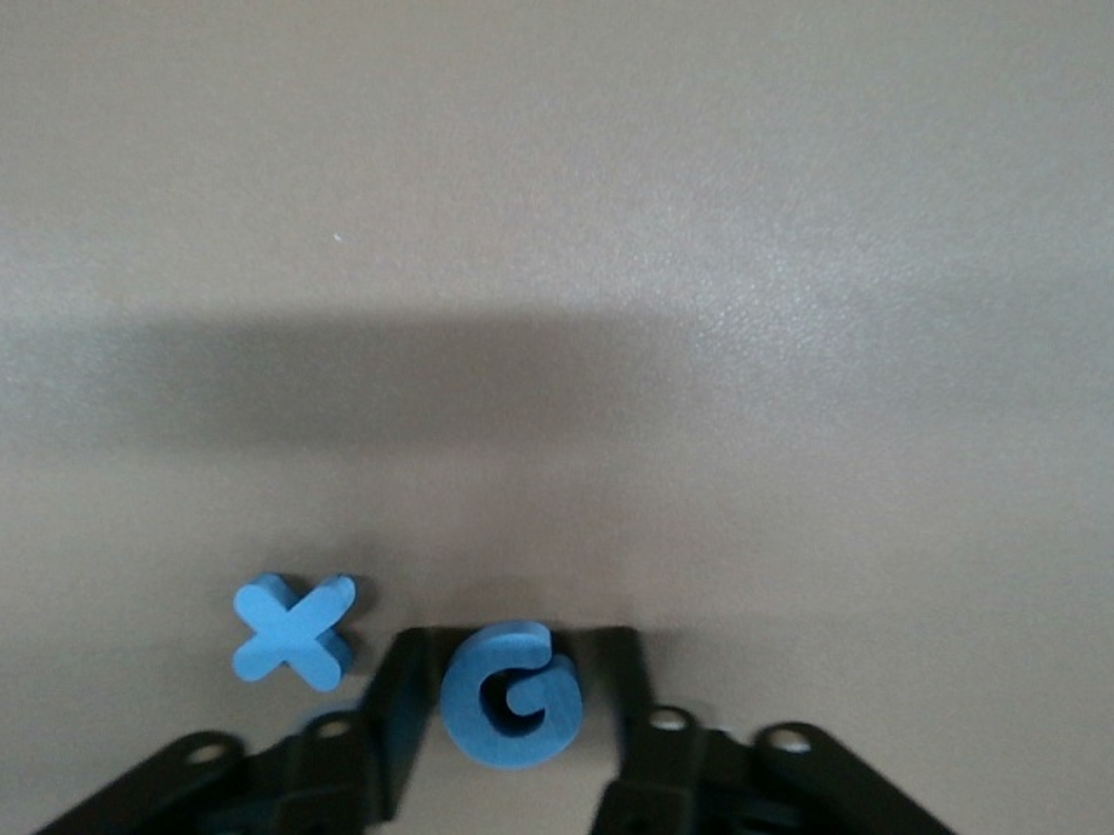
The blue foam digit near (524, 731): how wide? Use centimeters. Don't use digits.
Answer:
three centimetres
